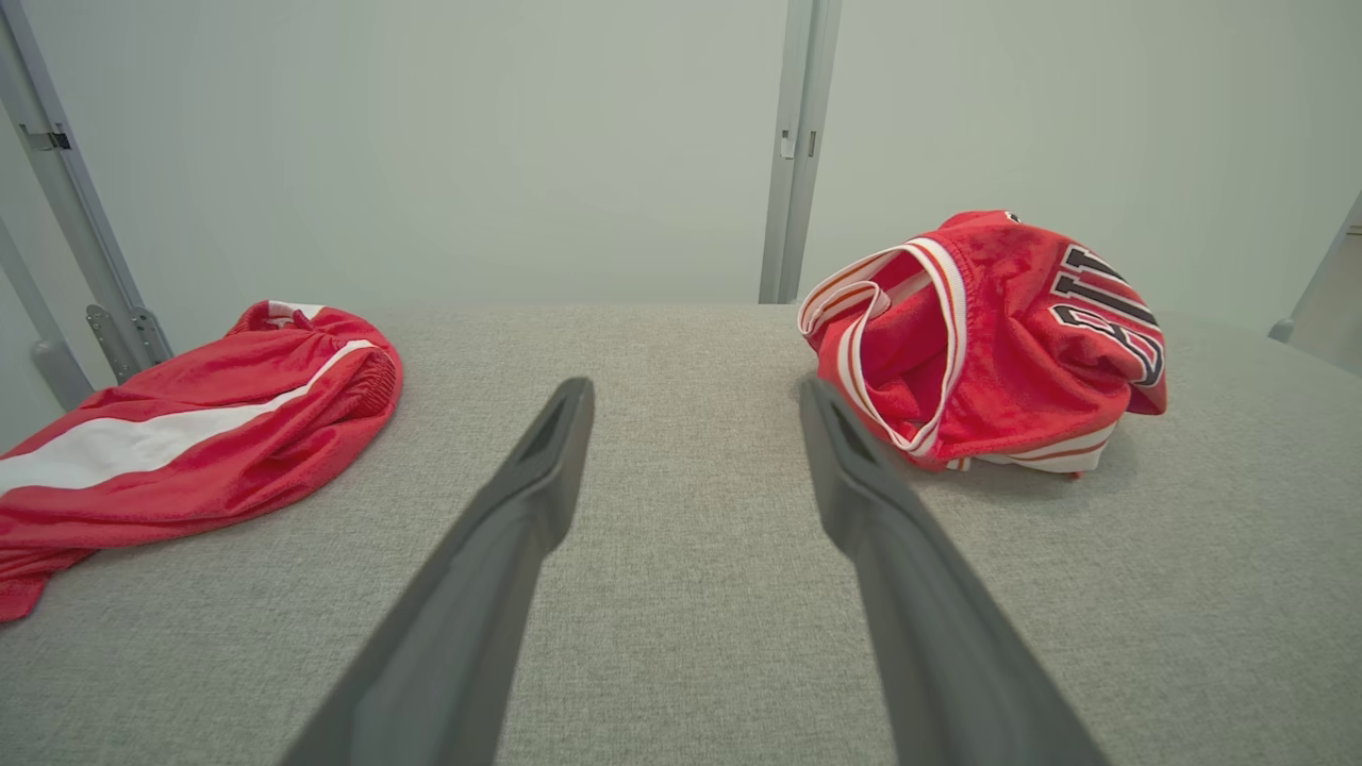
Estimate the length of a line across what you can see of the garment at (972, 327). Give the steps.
True span ≈ 15.0 cm
Endpoints: (903, 244), (1089, 469)
Apparent span = √((1089 - 903)² + (469 - 244)²) = 292 px
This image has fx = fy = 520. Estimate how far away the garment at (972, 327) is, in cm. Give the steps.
Depth = focal length × true span / apparent span = 520 × 15.0 / 292 = 26.7 cm
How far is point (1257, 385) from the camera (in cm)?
40.4
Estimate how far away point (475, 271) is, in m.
0.80
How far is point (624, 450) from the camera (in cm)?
30.4
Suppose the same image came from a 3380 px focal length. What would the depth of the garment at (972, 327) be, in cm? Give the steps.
Depth = focal length × true span / apparent span = 3380 × 15.0 / 292 = 173.6 cm
